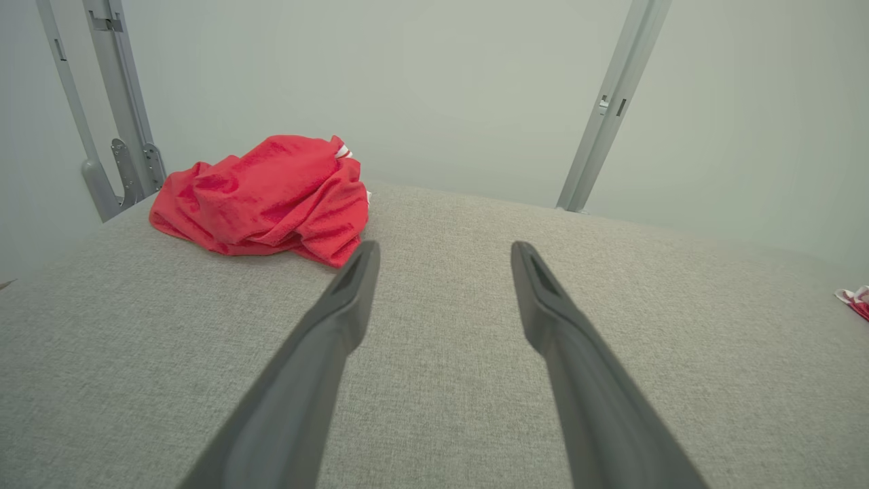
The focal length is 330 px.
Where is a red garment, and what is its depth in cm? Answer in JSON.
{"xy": [265, 197], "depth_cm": 26.4}
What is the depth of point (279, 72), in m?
0.661
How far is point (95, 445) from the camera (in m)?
0.157
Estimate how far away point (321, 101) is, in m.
0.689
